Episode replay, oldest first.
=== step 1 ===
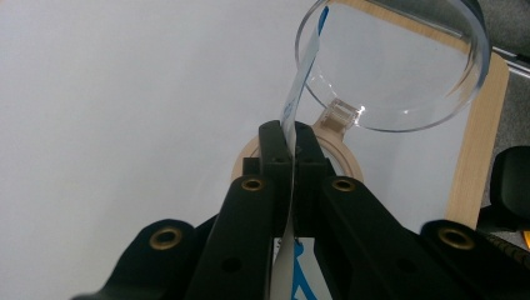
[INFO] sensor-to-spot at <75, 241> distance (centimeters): 23.0
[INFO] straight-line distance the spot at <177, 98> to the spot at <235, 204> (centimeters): 22.5
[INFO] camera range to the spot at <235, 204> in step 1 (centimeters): 7.1
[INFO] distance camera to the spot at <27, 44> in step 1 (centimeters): 27.8
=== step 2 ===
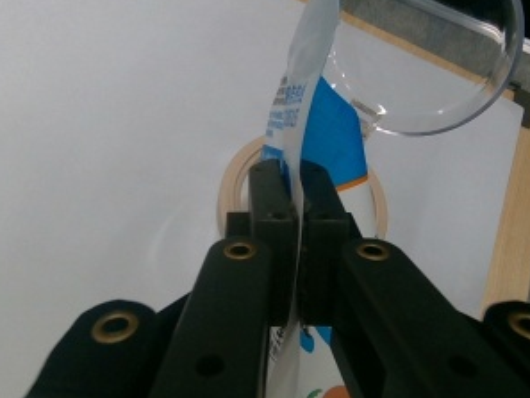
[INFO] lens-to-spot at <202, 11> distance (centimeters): 34.6
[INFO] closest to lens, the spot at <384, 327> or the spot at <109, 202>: spot at <384, 327>
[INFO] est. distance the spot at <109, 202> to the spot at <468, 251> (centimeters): 26.2
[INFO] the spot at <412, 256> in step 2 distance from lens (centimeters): 28.1
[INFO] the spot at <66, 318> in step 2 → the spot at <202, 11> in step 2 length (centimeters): 27.4
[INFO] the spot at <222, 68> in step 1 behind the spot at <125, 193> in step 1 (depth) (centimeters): 3.9
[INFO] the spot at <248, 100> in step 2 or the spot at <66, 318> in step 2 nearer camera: spot at <66, 318> in step 2
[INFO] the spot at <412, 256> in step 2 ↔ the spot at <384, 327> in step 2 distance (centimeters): 23.9
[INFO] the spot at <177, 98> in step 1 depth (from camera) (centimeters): 27.0
